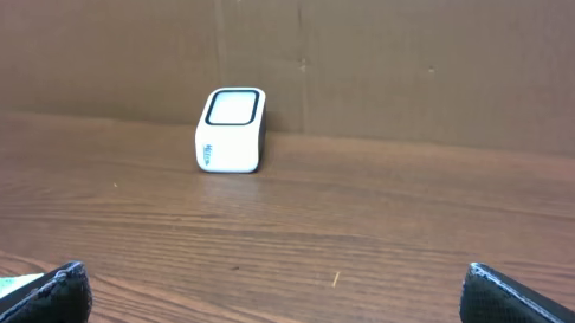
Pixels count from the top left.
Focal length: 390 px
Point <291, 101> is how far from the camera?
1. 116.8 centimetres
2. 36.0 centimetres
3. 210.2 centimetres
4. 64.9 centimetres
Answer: 4.
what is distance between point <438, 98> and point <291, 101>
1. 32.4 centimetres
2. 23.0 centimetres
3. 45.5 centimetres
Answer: 2.
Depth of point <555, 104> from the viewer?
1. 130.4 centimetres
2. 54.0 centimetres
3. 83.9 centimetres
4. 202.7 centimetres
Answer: 2.
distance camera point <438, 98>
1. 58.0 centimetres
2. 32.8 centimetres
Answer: 1.
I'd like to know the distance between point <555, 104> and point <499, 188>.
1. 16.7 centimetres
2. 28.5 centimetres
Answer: 1.
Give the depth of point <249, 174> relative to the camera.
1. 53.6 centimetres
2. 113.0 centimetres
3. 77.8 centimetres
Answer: 1.
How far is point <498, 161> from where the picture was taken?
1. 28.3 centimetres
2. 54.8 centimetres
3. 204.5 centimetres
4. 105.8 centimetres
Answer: 2.
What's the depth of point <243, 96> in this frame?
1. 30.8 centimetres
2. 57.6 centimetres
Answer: 2.
